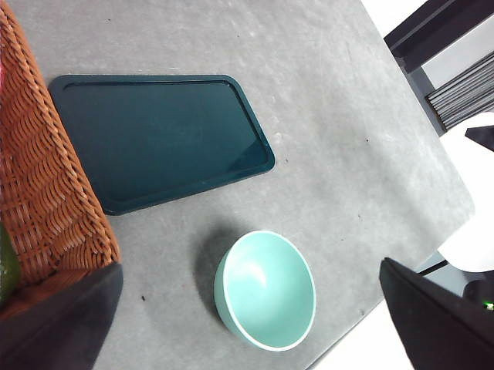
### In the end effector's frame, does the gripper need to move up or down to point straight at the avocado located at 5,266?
down

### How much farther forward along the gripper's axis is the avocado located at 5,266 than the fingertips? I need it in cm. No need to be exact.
around 11 cm

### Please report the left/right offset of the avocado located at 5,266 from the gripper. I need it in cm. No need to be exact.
left by 18 cm

